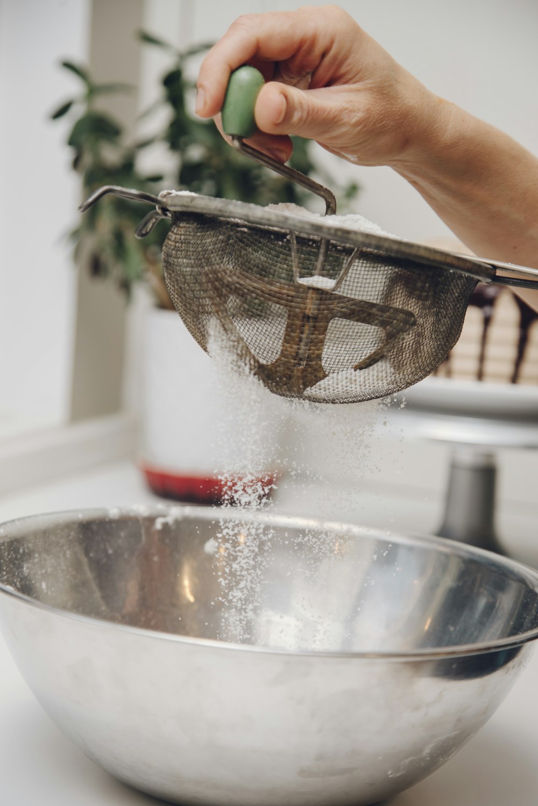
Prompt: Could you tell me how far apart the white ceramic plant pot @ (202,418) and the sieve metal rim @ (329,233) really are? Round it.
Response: about 0.55 m

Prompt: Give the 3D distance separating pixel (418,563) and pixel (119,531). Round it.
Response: about 0.17 m

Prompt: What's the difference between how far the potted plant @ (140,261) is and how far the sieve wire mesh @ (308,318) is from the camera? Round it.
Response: about 0.47 m

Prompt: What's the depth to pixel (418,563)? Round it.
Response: about 0.74 m

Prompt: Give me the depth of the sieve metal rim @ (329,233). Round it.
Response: about 0.60 m

